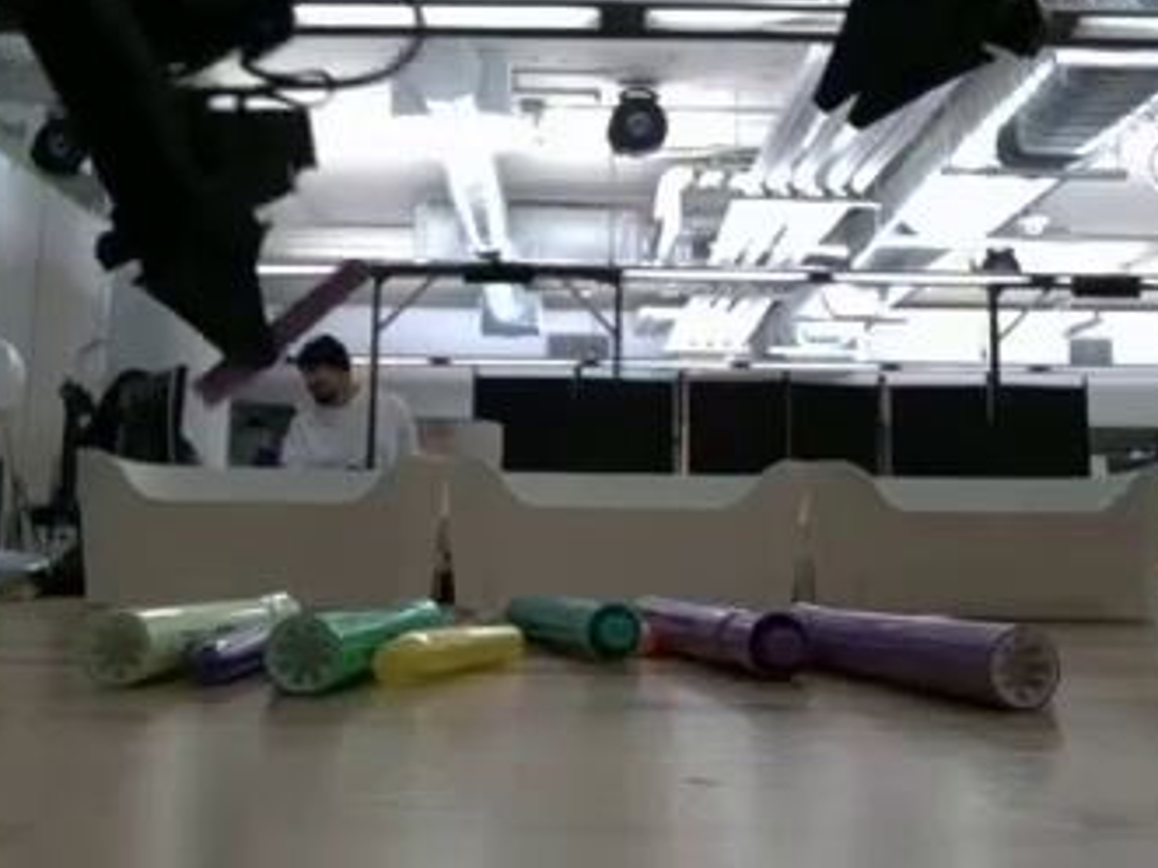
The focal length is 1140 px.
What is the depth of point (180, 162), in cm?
57.0
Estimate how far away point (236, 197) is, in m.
0.52
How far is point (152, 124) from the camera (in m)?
0.56
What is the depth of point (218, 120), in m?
0.58
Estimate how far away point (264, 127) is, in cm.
59.7
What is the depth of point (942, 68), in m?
0.60
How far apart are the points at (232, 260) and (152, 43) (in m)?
0.11
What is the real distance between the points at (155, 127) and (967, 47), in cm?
41.4
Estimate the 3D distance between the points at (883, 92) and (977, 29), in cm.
5.6
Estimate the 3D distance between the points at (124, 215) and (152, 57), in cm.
7.9
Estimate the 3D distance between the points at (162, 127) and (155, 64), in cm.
3.2
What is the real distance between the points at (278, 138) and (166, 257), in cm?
8.8
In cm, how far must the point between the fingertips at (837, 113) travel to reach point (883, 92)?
3.0
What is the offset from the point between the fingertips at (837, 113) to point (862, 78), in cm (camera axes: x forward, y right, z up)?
-3.8, 0.3, 0.6
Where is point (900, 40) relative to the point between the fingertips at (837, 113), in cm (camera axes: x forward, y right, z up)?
-6.1, 1.6, 1.8
